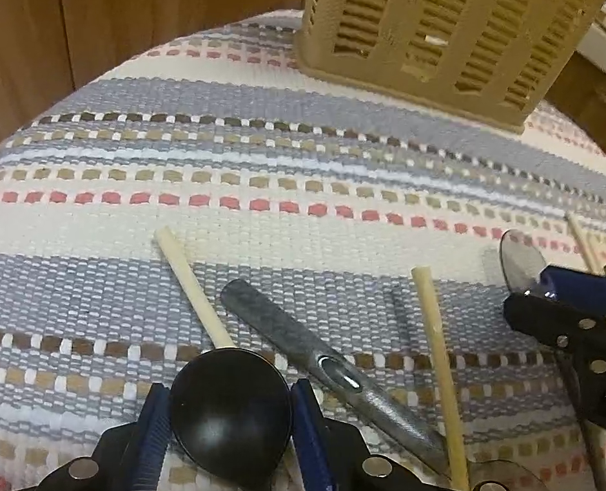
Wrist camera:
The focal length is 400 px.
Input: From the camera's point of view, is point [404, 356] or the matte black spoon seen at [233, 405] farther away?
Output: Point [404, 356].
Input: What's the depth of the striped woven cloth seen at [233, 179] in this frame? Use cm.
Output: ~17.7cm.
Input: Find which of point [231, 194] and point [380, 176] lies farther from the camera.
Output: Point [380, 176].
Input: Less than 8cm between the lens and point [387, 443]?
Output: Nope.
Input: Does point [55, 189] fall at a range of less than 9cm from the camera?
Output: Nope.
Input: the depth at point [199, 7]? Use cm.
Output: ~34.3cm.
